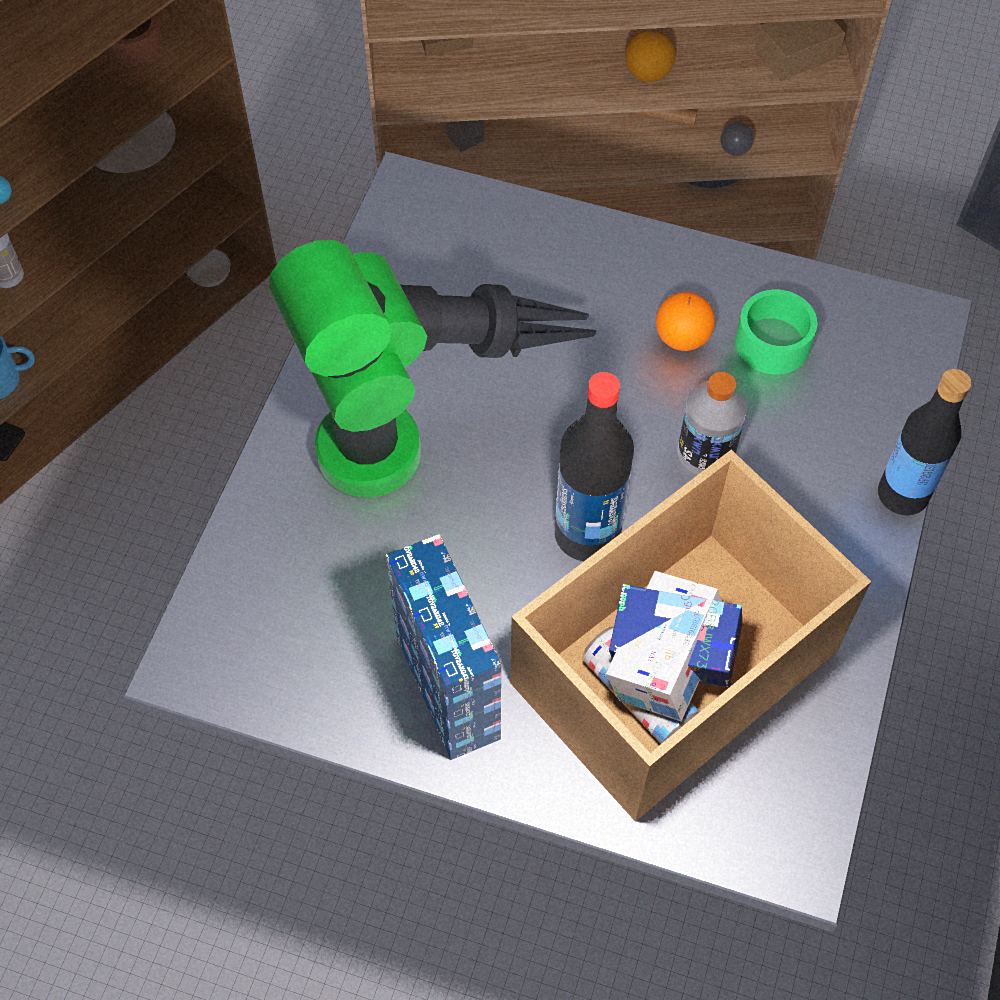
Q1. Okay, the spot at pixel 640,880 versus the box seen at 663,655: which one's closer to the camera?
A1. the box seen at 663,655

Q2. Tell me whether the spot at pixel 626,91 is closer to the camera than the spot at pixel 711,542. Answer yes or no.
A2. no

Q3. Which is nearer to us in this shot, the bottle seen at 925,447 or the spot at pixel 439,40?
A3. the bottle seen at 925,447

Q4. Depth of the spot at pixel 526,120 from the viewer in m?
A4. 2.62 metres

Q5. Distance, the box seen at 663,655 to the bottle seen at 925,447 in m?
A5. 0.38 metres

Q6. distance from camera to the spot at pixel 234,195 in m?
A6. 2.76 metres

